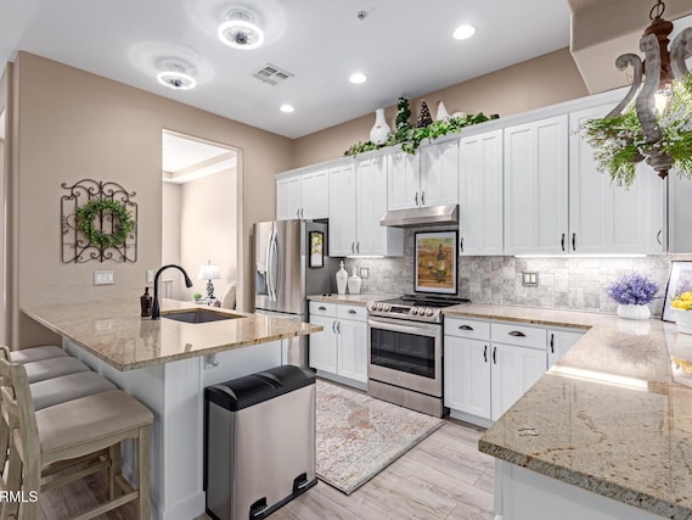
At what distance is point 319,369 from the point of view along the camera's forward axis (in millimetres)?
4375

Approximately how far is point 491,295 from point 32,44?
451cm

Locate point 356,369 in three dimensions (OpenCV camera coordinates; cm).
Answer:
(11, 113, 391)

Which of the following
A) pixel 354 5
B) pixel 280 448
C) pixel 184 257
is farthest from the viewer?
pixel 184 257

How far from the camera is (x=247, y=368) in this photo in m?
2.23

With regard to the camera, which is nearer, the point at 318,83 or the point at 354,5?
the point at 354,5

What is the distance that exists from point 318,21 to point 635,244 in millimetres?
2771

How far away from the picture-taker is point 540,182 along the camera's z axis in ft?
10.0

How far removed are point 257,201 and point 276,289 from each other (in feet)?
4.20

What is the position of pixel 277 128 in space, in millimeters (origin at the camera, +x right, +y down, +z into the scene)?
(-926, -1780, 5120)

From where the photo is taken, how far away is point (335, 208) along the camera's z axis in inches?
178

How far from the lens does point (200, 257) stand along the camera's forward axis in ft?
24.8

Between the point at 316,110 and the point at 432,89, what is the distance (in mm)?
1361

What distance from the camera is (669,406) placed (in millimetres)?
1043

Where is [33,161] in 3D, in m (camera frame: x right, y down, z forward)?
(-2.68, -0.84, 3.21)

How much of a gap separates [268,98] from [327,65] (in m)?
0.96

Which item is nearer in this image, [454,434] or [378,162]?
[454,434]

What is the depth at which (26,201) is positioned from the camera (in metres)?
3.18

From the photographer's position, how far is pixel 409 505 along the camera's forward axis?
2.12 metres

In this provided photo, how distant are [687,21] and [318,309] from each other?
3.59 metres

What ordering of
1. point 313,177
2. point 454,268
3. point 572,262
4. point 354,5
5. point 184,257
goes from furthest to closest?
point 184,257 → point 313,177 → point 454,268 → point 572,262 → point 354,5

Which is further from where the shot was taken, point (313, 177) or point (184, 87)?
point (313, 177)

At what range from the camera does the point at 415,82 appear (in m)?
3.80
